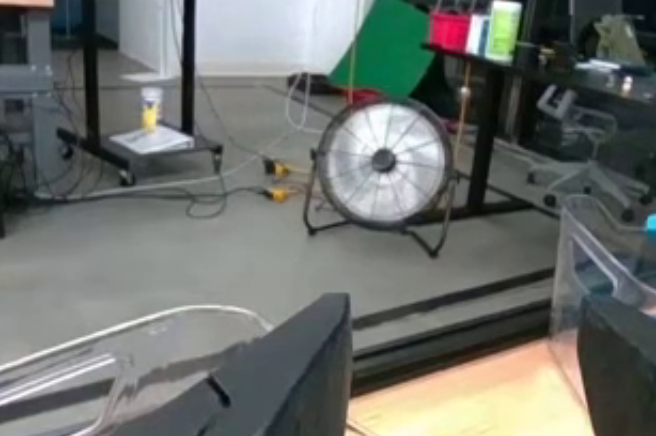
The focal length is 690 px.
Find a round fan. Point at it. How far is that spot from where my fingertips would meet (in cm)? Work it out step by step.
Where the fingertips would meet: at (461, 339), depth ≈ 11.0 cm
Round fan: at (383, 169), depth ≈ 241.1 cm
Ahead = object depth - fingertip depth = 241.1 - 11.0 = 230.1 cm
Right of the fingertips ≈ -5.8 cm
Down from the fingertips ≈ -18.6 cm
Distance = √(ahead² + right² + down²) = √(230.1² + (-5.8)² + (-18.6)²) = 230.9 cm
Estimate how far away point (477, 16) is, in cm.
242.5
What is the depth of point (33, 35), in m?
2.169
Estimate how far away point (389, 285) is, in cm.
220.3
